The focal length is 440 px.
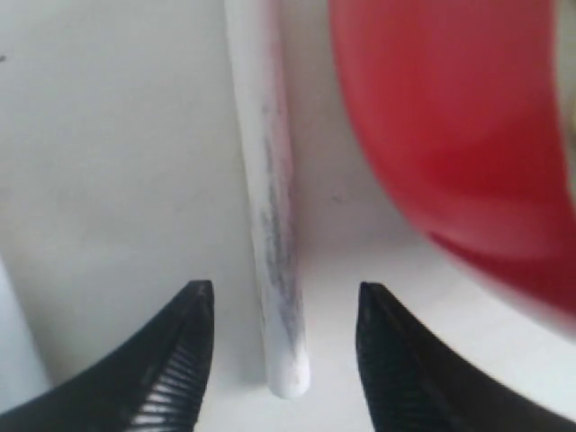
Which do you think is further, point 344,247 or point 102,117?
point 344,247

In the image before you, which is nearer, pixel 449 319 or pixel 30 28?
pixel 30 28

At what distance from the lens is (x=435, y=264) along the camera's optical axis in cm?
15.2

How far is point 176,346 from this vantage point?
84 millimetres

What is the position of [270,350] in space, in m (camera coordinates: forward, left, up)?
(0.142, 0.005, -0.049)

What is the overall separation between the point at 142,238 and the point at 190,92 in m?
0.047

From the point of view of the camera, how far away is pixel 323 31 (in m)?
0.127

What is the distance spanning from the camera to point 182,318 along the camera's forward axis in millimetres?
93

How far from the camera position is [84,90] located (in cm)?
12.3

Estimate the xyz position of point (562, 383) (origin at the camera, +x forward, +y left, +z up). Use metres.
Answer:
(0.173, -0.107, -0.073)

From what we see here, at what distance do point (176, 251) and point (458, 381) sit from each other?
0.300 ft

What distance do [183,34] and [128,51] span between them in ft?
0.051

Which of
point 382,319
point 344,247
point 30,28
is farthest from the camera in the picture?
point 344,247

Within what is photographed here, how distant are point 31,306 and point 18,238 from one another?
0.88 inches

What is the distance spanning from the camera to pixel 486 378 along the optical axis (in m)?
0.076

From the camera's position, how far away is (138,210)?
0.439 feet

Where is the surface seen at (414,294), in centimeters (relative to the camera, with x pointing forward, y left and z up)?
(15.4, -4.4, -3.4)

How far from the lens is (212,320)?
0.117 metres

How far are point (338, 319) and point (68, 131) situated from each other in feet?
0.340

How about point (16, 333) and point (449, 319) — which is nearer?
point (16, 333)

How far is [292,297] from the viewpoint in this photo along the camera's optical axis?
5.42 inches

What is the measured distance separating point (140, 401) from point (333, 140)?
0.092m

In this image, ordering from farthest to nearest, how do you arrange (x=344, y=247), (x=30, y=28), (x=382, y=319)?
(x=344, y=247) > (x=30, y=28) > (x=382, y=319)
